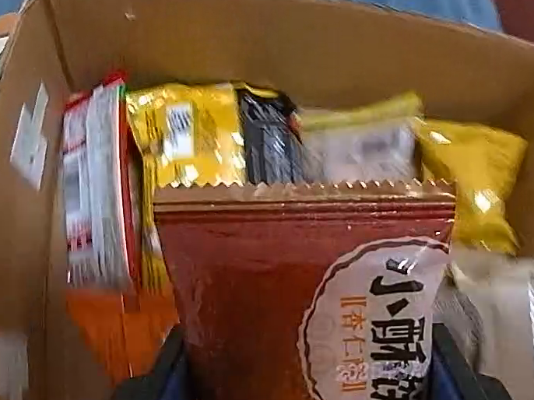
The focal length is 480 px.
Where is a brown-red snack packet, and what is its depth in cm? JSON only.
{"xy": [304, 291], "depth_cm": 9.2}
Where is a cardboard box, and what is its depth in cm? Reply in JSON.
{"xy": [326, 52], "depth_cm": 27.8}
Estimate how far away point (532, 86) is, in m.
0.311
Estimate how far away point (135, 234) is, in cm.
24.5
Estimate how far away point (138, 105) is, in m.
0.270
